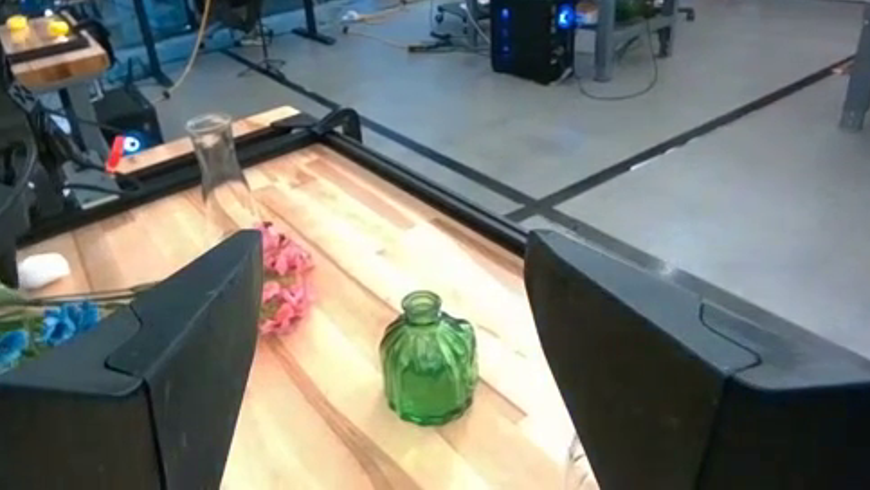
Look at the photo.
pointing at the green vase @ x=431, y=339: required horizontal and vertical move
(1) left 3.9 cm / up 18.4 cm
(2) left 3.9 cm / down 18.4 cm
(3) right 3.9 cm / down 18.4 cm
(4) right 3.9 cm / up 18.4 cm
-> (3) right 3.9 cm / down 18.4 cm
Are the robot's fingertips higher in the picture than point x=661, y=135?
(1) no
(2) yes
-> (1) no
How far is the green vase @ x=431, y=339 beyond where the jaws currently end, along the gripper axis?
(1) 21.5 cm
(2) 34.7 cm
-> (1) 21.5 cm
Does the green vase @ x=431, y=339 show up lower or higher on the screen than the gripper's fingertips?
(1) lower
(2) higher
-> (1) lower
